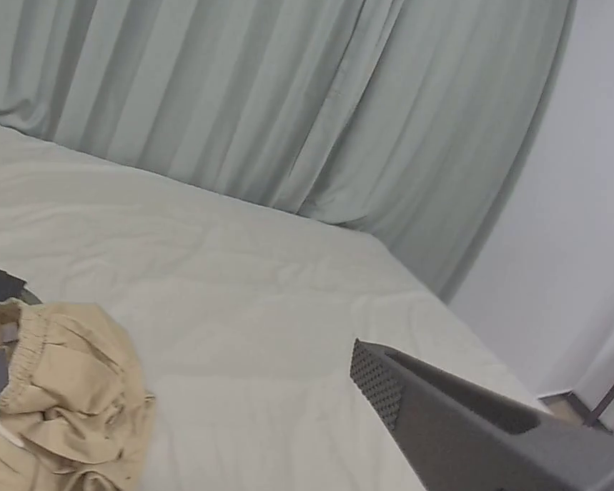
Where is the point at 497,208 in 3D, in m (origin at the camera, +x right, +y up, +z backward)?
(1.130, 0.177, -2.207)

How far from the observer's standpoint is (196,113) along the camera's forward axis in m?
1.280

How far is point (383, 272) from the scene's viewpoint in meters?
1.550

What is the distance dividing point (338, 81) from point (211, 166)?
626 mm

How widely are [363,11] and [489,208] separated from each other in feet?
4.527

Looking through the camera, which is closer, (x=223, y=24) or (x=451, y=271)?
(x=223, y=24)

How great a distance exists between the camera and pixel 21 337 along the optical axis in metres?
0.307

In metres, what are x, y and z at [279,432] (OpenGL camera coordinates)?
(-0.028, -0.301, -0.591)

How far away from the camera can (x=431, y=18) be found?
1.481 meters

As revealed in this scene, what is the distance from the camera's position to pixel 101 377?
0.387m

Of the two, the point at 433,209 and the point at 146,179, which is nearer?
the point at 146,179

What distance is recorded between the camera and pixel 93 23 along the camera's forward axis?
94.1 centimetres

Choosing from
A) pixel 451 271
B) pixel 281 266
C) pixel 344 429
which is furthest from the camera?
pixel 451 271

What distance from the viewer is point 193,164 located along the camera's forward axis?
4.626ft

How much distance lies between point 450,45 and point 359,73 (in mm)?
519

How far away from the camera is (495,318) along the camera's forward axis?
217.2cm

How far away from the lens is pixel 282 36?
127.7cm

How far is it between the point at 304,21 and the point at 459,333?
4.191 feet

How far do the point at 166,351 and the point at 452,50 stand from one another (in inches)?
67.37

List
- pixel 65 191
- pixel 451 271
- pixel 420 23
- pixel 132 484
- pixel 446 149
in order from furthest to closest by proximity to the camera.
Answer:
pixel 451 271
pixel 446 149
pixel 420 23
pixel 65 191
pixel 132 484

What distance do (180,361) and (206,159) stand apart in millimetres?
1009

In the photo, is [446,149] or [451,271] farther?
[451,271]

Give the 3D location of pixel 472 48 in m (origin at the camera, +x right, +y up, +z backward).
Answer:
(0.856, 0.883, -1.659)
